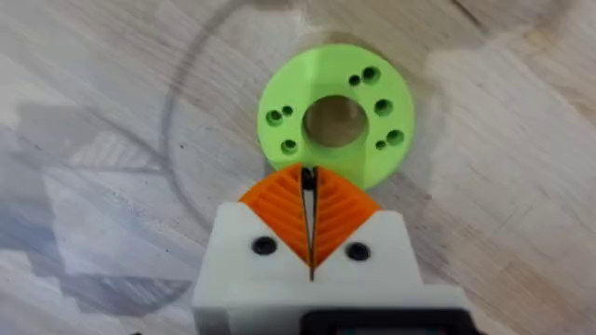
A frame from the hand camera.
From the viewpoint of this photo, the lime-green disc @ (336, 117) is 0.207 meters away.
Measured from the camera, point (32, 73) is 0.211 meters away.
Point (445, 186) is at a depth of 0.224 meters.
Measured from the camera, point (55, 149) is 0.231 meters away.
